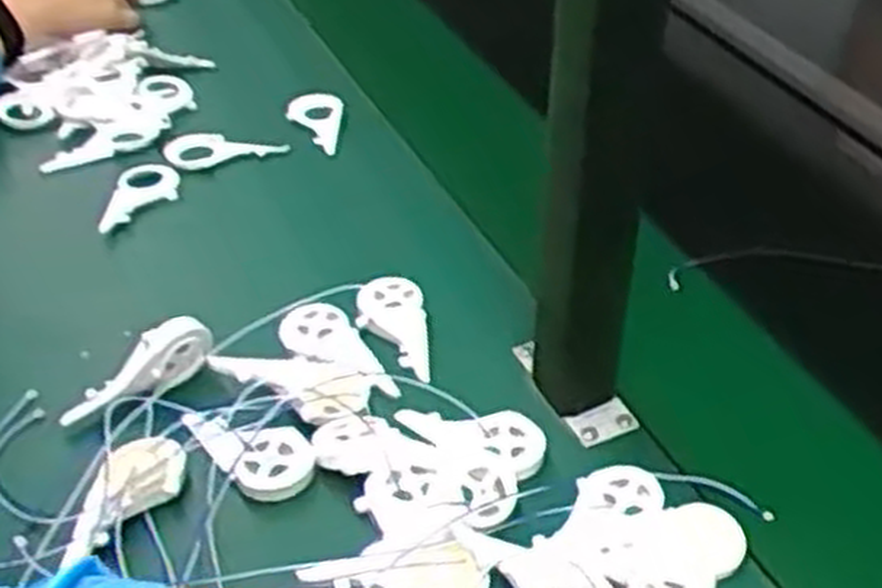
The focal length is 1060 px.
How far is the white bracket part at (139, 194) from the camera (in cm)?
82.5
